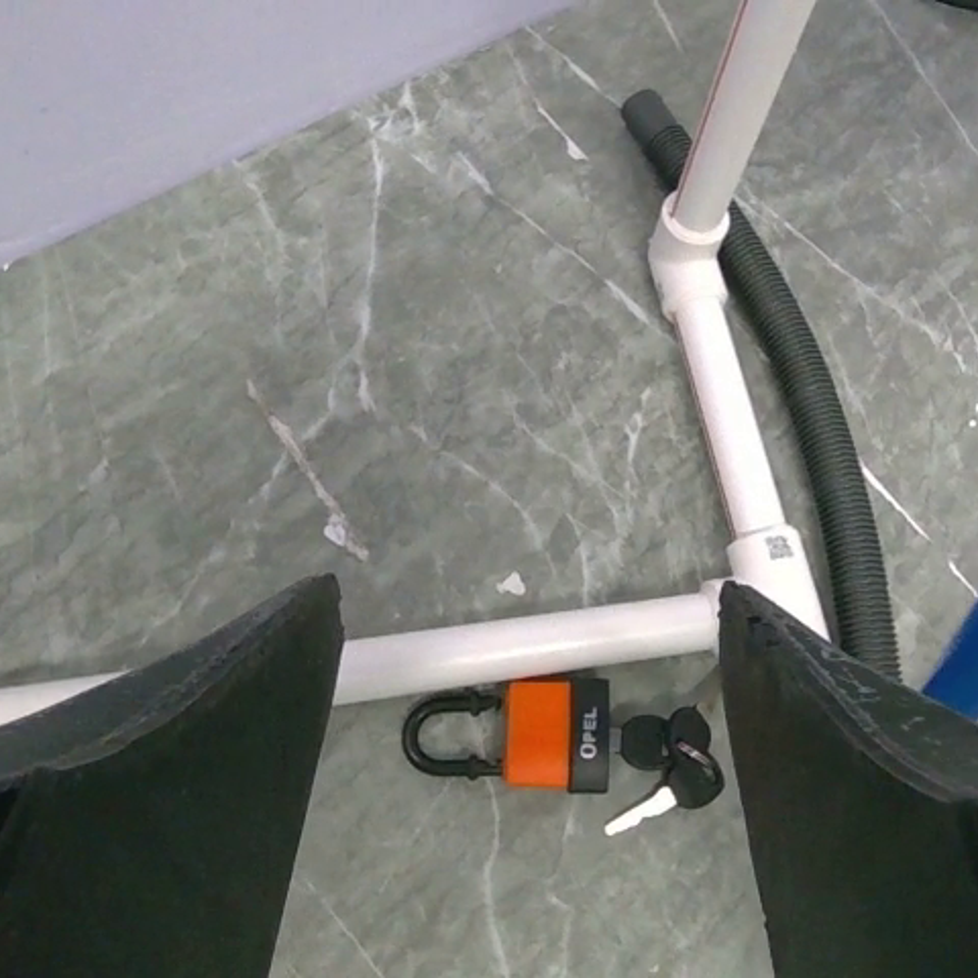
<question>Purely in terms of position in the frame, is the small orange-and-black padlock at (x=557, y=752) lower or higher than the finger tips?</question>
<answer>In the frame, the small orange-and-black padlock at (x=557, y=752) appears lower than the finger tips.</answer>
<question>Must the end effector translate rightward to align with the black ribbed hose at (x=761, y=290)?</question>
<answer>yes</answer>
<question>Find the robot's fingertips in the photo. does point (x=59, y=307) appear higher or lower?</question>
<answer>In the photo, point (x=59, y=307) appears higher than the robot's fingertips.</answer>
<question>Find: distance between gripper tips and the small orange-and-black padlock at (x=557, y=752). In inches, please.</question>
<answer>It measures 8.6 in.</answer>
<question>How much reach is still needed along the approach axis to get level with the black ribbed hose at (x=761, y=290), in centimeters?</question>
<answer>Something like 28.4 cm.</answer>
